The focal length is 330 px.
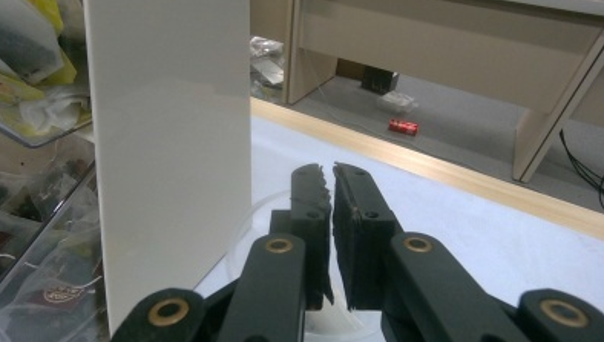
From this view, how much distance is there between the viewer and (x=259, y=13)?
62.23 inches

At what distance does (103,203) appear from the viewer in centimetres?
12.7

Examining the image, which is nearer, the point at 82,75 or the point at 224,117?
the point at 82,75

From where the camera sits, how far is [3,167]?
197mm

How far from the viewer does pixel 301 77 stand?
1.745m

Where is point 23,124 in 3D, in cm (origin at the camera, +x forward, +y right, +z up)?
(10.6, -9.1, 1.5)

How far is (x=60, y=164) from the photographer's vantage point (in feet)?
0.639

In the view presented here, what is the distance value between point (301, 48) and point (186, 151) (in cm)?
156.6

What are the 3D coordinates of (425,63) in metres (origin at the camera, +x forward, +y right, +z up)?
(1.369, 0.507, 0.441)

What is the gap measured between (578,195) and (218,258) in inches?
65.81

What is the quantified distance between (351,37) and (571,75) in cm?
81.7

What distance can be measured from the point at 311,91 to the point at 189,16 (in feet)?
5.927

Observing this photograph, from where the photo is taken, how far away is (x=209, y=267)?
0.721ft

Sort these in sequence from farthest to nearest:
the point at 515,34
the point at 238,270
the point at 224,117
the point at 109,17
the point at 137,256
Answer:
the point at 515,34, the point at 238,270, the point at 224,117, the point at 137,256, the point at 109,17

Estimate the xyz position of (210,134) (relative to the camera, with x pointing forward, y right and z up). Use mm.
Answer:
(173, -48, 19)

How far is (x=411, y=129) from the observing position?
1.618m

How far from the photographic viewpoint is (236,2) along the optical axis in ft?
0.513

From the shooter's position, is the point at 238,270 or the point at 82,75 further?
the point at 238,270

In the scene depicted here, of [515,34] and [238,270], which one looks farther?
[515,34]

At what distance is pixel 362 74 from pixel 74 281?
6.787 ft

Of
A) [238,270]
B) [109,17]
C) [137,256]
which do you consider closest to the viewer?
[109,17]

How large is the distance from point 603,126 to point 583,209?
1220 millimetres

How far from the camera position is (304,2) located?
4.799ft
